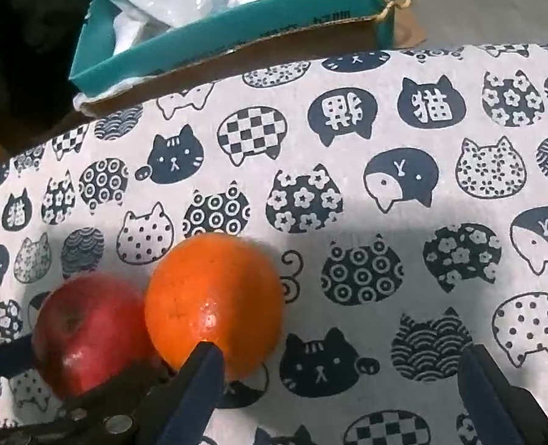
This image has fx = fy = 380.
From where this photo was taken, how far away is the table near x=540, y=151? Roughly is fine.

The distance from the camera to the table near x=540, y=151 is 7 inches.

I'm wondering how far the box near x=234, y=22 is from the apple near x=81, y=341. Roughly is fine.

Going straight from the apple near x=81, y=341 to the box near x=234, y=22 covers 12 inches.

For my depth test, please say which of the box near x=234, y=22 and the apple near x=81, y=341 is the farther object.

Of the box near x=234, y=22 and the apple near x=81, y=341, the one sitting further away is the box.

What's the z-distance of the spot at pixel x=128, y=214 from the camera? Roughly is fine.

The camera sees the spot at pixel x=128, y=214 at a depth of 9 inches.

